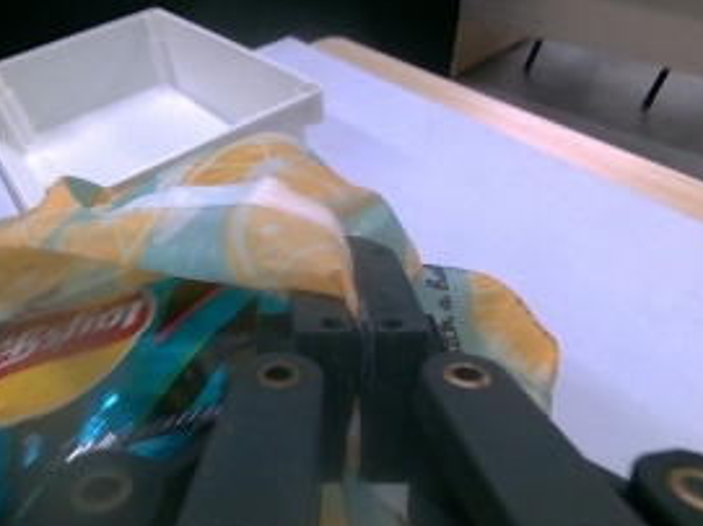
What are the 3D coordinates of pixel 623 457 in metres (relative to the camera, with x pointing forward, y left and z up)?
(0.269, -0.121, -0.087)

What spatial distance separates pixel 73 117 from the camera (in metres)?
0.546

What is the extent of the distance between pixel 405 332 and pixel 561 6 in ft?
5.295

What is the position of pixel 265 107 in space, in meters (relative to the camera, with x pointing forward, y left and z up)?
(0.455, 0.071, 0.128)

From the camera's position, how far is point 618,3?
137.1 centimetres

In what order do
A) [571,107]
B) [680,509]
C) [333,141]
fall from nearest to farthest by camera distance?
[680,509]
[333,141]
[571,107]

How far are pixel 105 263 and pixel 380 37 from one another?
1.204 m

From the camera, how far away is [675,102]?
1.711 meters

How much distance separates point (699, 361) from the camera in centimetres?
30.4

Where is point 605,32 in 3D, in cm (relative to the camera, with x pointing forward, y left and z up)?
(142.5, -61.1, 56.1)

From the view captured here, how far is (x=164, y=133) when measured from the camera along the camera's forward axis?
526 mm

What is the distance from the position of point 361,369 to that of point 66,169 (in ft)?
1.633

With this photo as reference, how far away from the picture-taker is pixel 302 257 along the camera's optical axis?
0.100m

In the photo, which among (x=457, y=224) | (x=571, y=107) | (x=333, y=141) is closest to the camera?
(x=457, y=224)

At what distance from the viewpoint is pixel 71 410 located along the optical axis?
11.8 centimetres

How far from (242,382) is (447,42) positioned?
1.420 metres

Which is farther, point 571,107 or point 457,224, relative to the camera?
point 571,107

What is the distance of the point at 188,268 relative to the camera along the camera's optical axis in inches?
4.51

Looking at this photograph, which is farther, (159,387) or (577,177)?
(577,177)

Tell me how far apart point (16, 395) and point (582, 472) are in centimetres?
12.1

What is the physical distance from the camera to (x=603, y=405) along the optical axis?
289 millimetres

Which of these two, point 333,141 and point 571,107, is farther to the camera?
point 571,107
